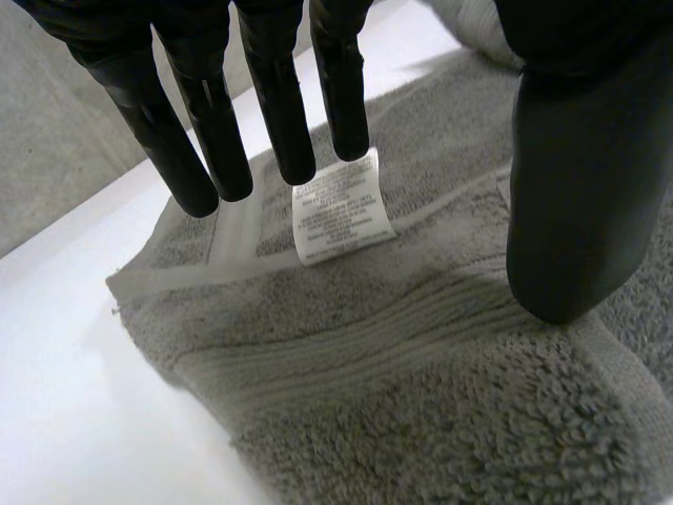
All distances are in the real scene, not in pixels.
The distance from the point at <129, 345> to the point at <51, 309> is 14.1 centimetres.
Looking at the point at <129, 345> and the point at <51, 309>, what sits nearer the lens is the point at <129, 345>.
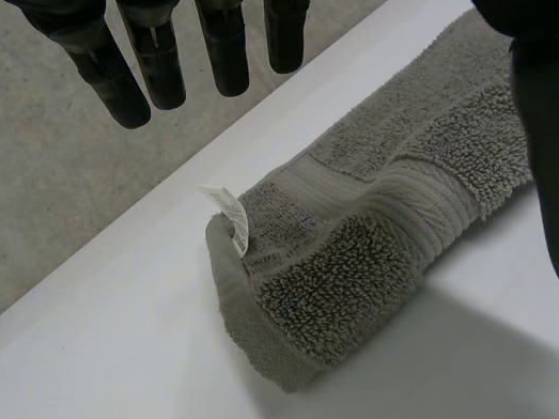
The distance from the point at <524, 342> to the point at <16, 217> is 61.5 centimetres.
Looking at the point at <208, 314> and the point at <524, 342>, what sits nearer the lens is the point at <524, 342>.
